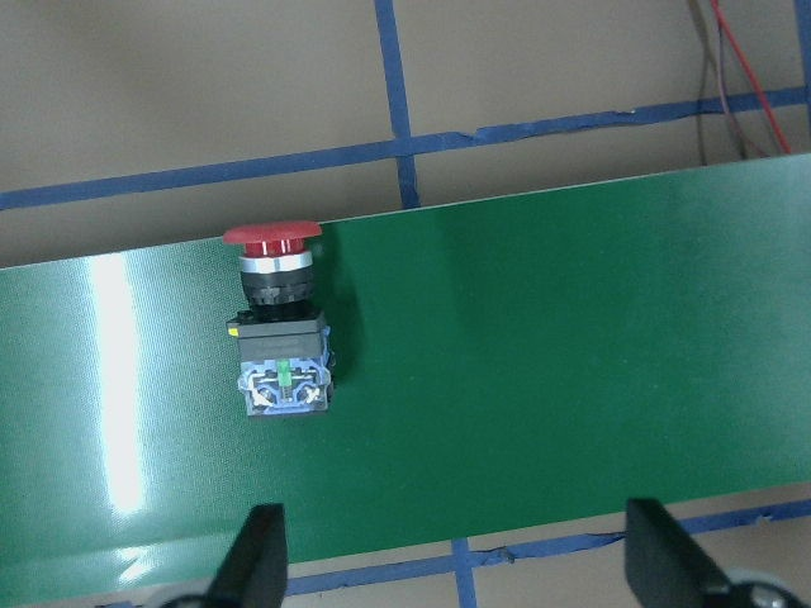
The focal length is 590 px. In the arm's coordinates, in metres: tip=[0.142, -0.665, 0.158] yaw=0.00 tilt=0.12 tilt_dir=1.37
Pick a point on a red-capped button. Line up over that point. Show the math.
Red-capped button: at (274, 240)
Going straight down, the gripper lands at: (430, 437)
Gap right in the picture ≈ -0.061 m
Gap up in the picture ≈ 0.085 m
Picture right, in the arm's axes = (cos(yaw), sin(yaw)) = (cos(0.00), sin(0.00)) = (1.000, 0.000)
Picture up, in the arm's axes = (-sin(yaw), cos(yaw)) = (0.000, 1.000)
Move = gap right × picture right + gap up × picture up = -0.061 × (1.000, 0.000) + 0.085 × (0.000, 1.000) = (-0.061, 0.085) m
Goal = tip + move = (0.142, -0.665) + (-0.061, 0.085) = (0.081, -0.580) m
Length of the move = √((-0.061)² + 0.085²) = 0.105 m
Lined up already (within 0.02 m)? 0.105 ≥ 0.02, so no
